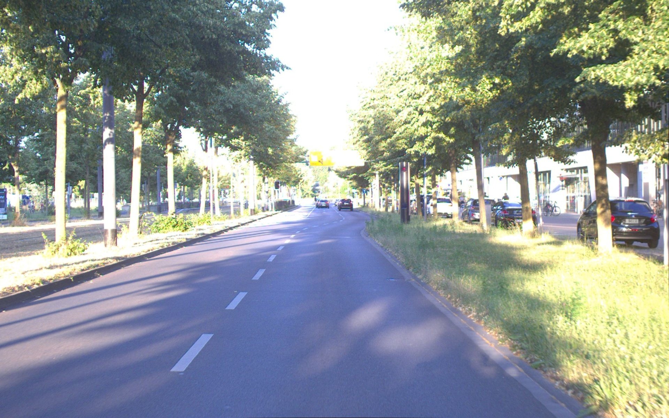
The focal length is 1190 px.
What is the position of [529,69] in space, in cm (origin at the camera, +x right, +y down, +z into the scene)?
(403, -275, 2444)

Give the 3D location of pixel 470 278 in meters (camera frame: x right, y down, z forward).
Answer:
(2.24, 1.18, 19.28)

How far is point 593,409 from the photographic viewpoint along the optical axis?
839 centimetres

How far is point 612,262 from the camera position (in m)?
24.7

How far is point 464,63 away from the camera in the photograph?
2563cm

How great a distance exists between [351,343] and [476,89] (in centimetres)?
1272

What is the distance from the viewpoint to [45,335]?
41.8ft

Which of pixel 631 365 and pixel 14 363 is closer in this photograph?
pixel 631 365

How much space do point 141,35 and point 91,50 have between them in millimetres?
1161

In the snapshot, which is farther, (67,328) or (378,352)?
(67,328)

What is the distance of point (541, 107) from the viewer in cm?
2744

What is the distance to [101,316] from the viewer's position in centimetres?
1489

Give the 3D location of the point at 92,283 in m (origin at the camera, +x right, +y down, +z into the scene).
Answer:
(-3.99, 1.31, 19.90)

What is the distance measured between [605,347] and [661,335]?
122cm

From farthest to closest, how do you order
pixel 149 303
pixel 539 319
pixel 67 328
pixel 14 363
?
pixel 149 303
pixel 67 328
pixel 539 319
pixel 14 363

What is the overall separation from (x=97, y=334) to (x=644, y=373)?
6.36 metres

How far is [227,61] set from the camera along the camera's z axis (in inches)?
1441

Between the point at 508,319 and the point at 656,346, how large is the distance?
2.60 meters

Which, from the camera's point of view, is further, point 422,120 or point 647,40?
point 422,120

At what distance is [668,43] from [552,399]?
6.05m

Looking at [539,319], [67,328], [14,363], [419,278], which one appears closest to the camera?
[14,363]

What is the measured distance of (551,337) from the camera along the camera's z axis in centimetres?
1068

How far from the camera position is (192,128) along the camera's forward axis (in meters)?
47.0
